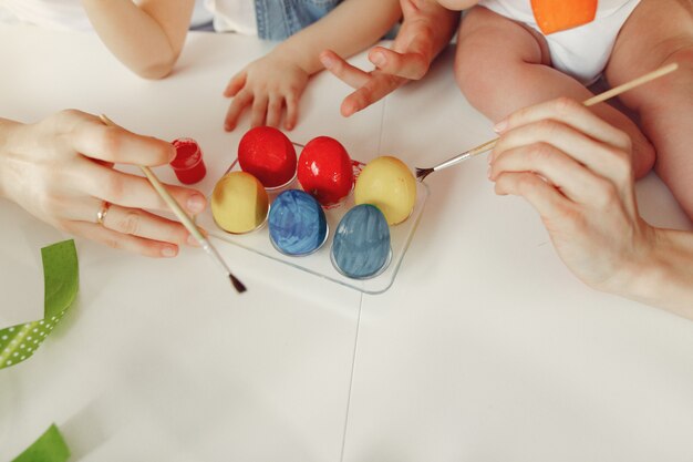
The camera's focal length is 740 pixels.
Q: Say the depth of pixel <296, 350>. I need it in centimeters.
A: 52.5 centimeters, roughly.
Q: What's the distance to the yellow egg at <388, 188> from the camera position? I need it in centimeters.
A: That's 54.7 centimeters.
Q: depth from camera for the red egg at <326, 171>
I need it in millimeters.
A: Depth: 560 millimeters.
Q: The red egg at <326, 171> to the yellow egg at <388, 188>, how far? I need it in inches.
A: They're about 2.0 inches apart.
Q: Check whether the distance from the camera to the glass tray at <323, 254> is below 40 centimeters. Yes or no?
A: no
